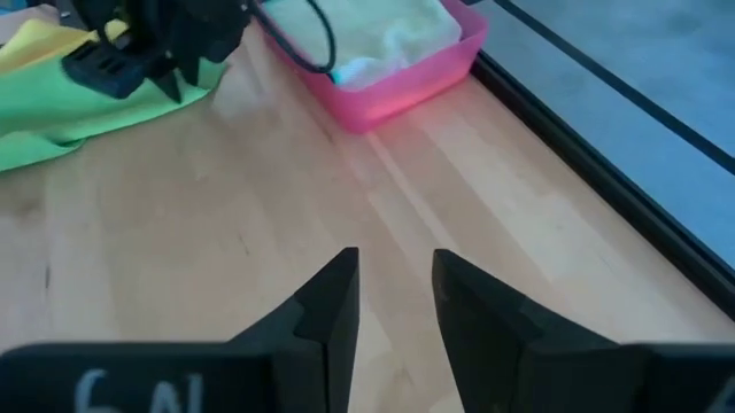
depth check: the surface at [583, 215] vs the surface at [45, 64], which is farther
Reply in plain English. The surface at [45, 64], by depth.
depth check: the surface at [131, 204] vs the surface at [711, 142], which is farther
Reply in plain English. The surface at [711, 142], by depth.
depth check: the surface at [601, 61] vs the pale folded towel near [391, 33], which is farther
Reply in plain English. The surface at [601, 61], by depth.
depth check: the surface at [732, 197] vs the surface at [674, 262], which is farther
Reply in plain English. The surface at [732, 197], by depth.
